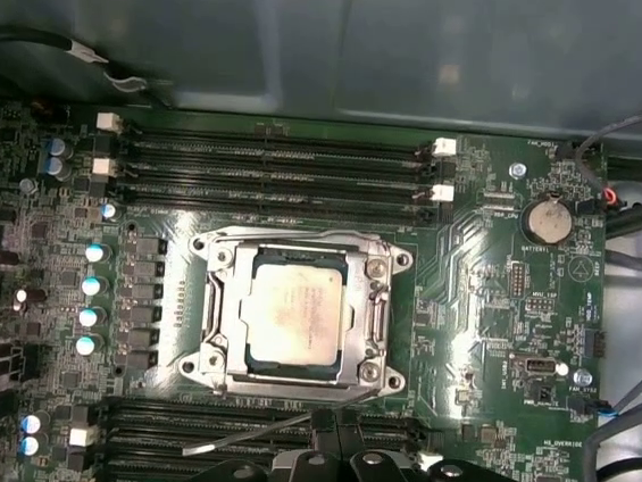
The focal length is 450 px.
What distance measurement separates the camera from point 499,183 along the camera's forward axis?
215mm

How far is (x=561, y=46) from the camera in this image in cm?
14.3

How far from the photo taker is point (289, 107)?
20.6 cm

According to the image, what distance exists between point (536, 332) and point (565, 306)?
0.02 m

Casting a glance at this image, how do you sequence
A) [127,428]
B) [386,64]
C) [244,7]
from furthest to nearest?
[127,428]
[386,64]
[244,7]

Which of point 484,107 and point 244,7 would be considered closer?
point 244,7

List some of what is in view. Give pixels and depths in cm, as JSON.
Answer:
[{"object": "cover", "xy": [286, 387], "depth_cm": 20.1}, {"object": "cpu", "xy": [296, 310], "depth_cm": 19.8}, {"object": "thin lever", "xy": [248, 435], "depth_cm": 19.7}, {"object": "board", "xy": [480, 274], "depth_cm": 21.1}]

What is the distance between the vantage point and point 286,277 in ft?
0.65

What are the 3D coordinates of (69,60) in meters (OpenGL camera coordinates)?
(-0.098, 0.071, -0.174)

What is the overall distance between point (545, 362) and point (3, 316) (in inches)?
9.64

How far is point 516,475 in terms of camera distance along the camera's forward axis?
0.20 meters

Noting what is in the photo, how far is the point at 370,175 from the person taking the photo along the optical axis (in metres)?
0.21

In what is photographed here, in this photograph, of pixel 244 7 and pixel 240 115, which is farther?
pixel 240 115

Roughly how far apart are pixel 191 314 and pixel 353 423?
0.315ft

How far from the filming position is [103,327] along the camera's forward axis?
200 millimetres

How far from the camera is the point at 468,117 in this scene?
205 mm

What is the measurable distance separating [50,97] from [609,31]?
0.22 metres

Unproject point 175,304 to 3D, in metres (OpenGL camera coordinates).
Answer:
(-0.066, -0.029, -0.203)
